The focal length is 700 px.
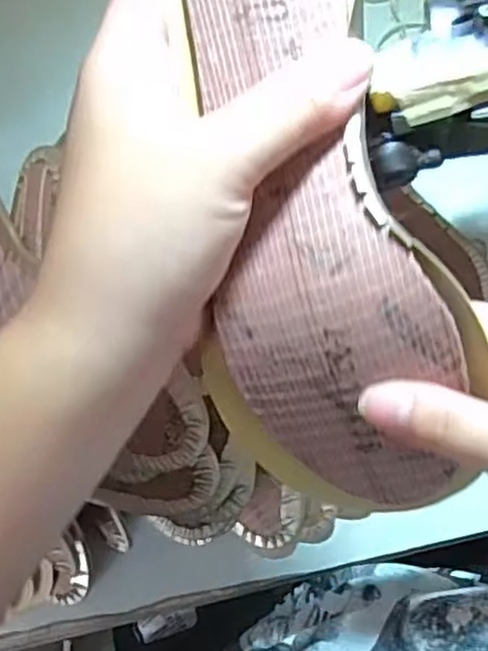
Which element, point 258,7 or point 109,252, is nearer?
point 109,252

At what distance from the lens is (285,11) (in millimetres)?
239

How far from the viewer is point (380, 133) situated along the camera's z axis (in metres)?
0.29

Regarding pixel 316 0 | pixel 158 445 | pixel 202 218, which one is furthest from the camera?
pixel 158 445

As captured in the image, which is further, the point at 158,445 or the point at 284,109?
the point at 158,445

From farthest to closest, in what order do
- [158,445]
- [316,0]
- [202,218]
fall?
1. [158,445]
2. [316,0]
3. [202,218]

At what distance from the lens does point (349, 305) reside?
23.0 centimetres

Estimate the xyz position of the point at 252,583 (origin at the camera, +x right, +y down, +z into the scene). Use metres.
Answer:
(0.006, 0.163, 0.426)

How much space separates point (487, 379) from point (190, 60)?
0.14 metres

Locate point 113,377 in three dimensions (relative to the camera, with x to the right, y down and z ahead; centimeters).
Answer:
(-3.9, 1.7, 22.0)

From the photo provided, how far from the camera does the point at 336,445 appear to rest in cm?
25.7

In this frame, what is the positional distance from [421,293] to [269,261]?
0.05 m

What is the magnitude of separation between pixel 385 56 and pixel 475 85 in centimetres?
3.5

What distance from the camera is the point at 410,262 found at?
0.737 ft

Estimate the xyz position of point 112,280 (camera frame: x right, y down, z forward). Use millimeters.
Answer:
(-37, -12, 215)

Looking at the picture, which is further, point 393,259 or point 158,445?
point 158,445

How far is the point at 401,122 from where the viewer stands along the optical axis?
28.1 centimetres

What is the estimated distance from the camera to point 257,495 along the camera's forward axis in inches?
16.22

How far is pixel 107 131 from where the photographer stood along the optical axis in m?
0.22

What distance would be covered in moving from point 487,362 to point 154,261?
113 mm

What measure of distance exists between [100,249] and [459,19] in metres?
0.16

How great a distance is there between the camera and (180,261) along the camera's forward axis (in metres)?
0.21

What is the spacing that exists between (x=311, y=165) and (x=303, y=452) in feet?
0.34
